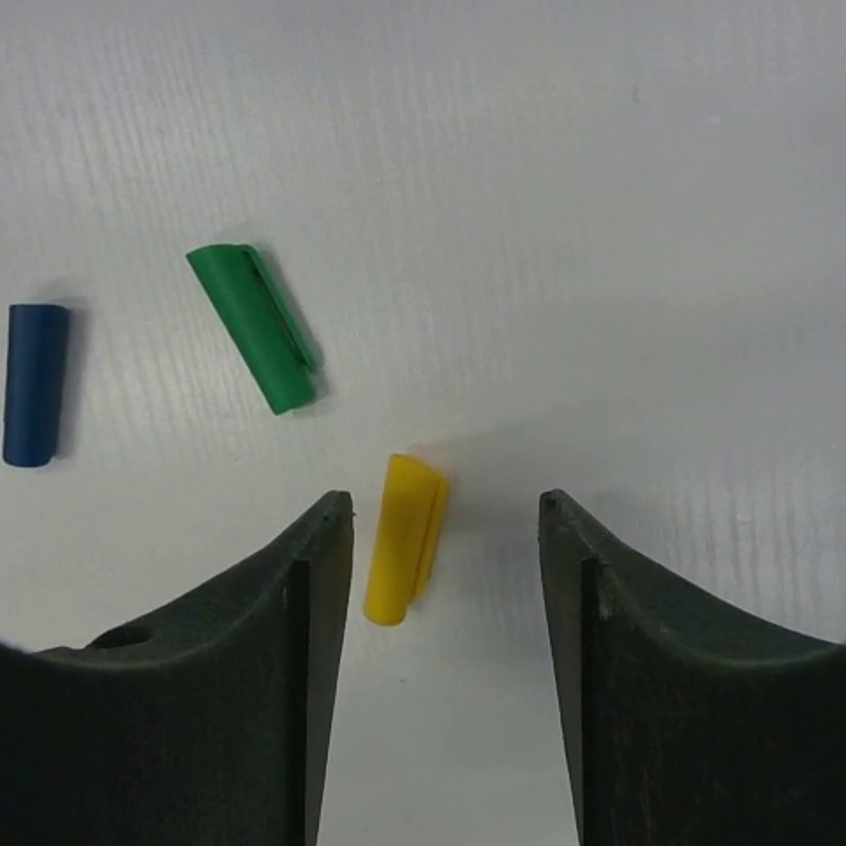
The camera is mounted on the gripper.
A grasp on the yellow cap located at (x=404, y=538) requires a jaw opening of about 1.5 cm.
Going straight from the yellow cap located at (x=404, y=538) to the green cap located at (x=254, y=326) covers 6.0 cm.
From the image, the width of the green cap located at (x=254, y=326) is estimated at 1.5 cm.
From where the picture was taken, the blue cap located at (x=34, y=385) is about 16.8 cm away.
